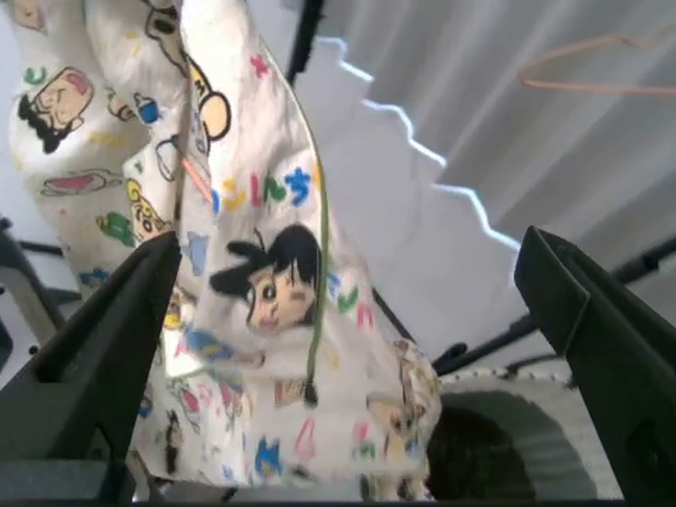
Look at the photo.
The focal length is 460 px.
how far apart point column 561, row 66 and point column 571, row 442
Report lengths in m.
They're about 0.872 m apart.
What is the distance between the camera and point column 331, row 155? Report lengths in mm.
Its depth is about 1497 mm.
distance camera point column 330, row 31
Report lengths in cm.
It's roughly 170.2 cm from the lens.
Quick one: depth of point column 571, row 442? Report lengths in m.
That's 0.919 m.
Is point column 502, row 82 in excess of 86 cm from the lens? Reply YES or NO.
YES.
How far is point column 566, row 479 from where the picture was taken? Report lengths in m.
Depth: 0.942 m.
